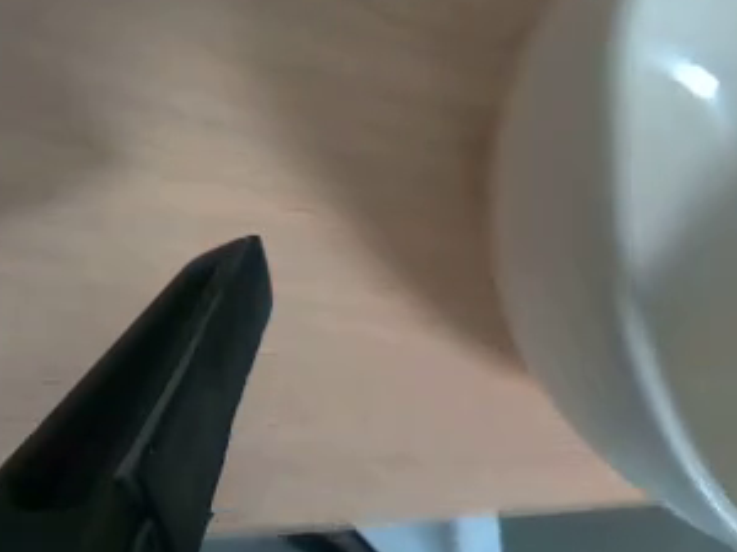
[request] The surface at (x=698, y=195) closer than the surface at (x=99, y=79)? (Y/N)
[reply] N
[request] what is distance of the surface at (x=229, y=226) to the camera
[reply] roughly 0.136 m
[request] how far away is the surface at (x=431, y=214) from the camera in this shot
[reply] roughly 0.157 m
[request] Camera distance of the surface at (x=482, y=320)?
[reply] roughly 0.164 m
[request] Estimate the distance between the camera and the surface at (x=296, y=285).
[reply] roughly 0.141 m
